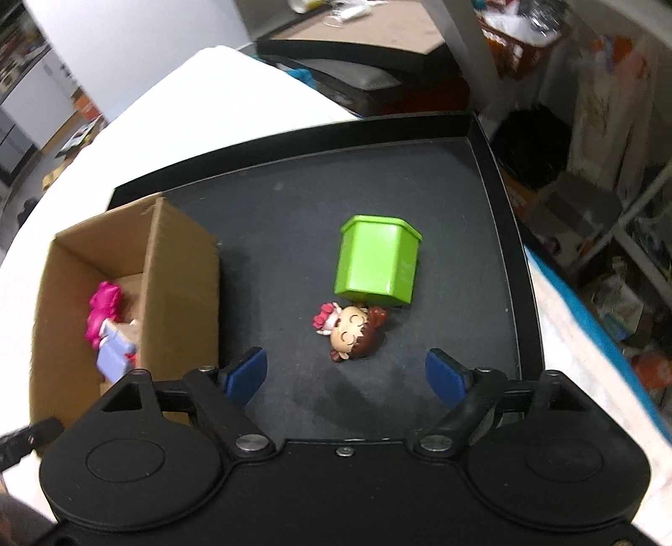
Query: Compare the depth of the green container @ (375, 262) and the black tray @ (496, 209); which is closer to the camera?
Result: The green container.
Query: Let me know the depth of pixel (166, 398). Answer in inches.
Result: 3.1 inches.
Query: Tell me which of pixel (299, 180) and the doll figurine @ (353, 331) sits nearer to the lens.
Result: The doll figurine @ (353, 331).
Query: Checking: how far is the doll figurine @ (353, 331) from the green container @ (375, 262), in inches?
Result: 1.8 inches.
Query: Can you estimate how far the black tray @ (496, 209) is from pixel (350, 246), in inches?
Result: 5.0 inches.
